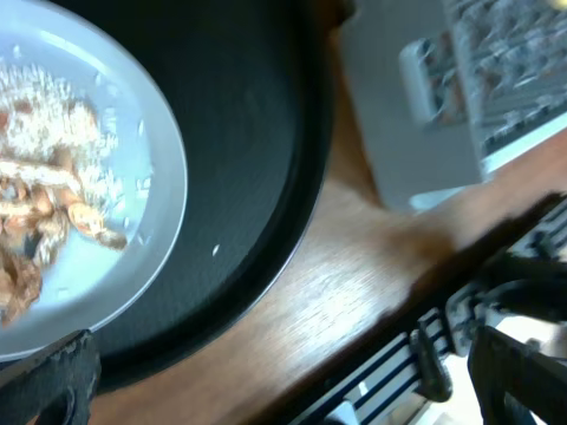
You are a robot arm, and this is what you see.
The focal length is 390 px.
Prompt: Which side of the fingers is the shallow black tray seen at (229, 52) on, and how far over (meters)?
Response: 0.041 m to the left

Prompt: gripper to the plate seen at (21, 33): go left or go right?
Response: left

Prompt: Given the gripper's current pointing direction, how far ahead of the fingertips is the shallow black tray (meters)?
Response: 0.230 m

